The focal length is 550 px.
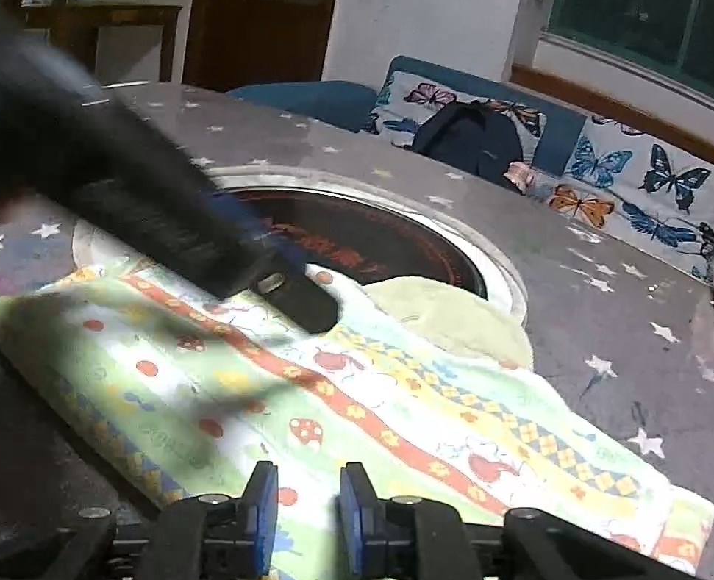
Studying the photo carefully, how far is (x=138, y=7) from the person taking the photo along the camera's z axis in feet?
7.791

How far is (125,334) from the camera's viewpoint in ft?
0.701

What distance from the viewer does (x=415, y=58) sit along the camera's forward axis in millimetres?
2047

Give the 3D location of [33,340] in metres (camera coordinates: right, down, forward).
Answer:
(-0.136, 0.019, 0.201)

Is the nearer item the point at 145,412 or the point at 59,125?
the point at 59,125

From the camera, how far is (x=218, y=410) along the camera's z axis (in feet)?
0.620

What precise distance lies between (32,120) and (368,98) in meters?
1.996

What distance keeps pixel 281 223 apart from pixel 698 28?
106.15 inches

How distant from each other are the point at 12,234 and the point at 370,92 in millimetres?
1842

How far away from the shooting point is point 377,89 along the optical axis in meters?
2.218

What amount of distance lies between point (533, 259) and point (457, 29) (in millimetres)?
1876

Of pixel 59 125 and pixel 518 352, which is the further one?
pixel 518 352

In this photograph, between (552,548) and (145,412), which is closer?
(552,548)

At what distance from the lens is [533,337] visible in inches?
13.21

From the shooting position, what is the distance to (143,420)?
17.6 centimetres

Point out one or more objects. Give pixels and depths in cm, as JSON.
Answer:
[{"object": "table", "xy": [675, 290], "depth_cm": 49.4}]

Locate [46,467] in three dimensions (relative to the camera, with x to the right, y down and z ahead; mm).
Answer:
(-114, 64, 170)

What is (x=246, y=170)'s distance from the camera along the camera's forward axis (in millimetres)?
504
